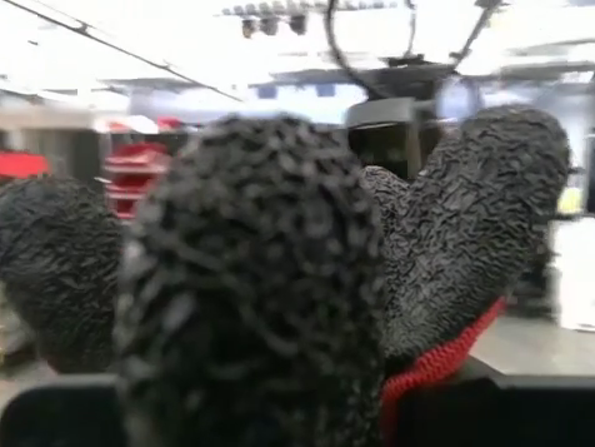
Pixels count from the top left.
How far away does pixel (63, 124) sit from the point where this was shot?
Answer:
4.83 m
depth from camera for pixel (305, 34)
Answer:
4.59 m
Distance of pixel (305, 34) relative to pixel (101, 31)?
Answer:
2.12 m
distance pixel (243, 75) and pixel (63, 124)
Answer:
2.23 m
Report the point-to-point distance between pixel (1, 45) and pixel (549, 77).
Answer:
5.66 m
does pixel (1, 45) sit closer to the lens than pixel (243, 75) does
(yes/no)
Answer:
yes
